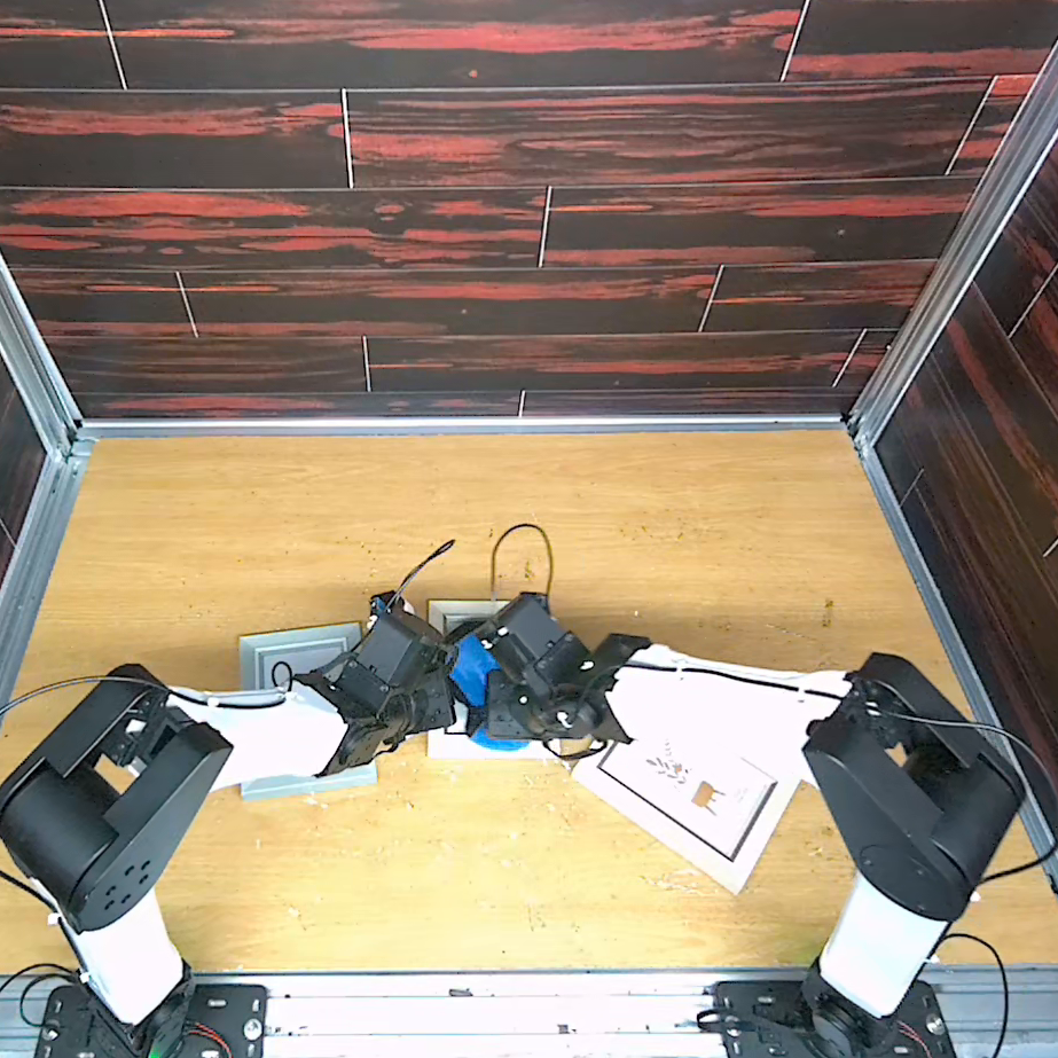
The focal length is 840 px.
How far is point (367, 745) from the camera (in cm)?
71.0
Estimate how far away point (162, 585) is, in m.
1.068
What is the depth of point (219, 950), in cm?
80.5
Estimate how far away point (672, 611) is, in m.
1.025
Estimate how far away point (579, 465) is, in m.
1.192
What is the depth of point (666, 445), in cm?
121.4
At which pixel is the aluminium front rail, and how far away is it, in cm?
(329, 1044), 74.8 cm
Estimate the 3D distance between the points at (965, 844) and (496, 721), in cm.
42.4
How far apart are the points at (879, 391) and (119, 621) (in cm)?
107.3
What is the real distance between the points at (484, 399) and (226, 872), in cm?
72.9
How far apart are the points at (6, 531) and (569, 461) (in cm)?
77.6
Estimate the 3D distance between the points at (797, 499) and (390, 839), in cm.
71.4
